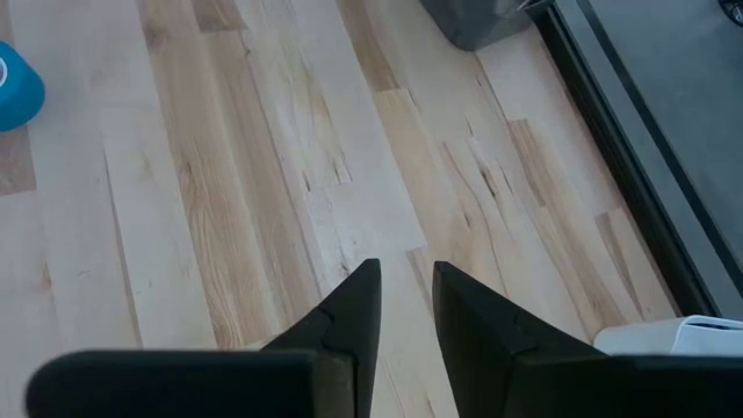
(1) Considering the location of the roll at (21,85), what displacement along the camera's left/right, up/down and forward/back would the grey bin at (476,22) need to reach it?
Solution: Left by 34.0 cm, down by 9.1 cm, back by 9.7 cm
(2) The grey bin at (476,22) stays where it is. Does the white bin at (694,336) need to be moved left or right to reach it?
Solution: Left
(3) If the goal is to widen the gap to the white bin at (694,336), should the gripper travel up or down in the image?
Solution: Up
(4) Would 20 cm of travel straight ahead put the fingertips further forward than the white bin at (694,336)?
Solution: Yep
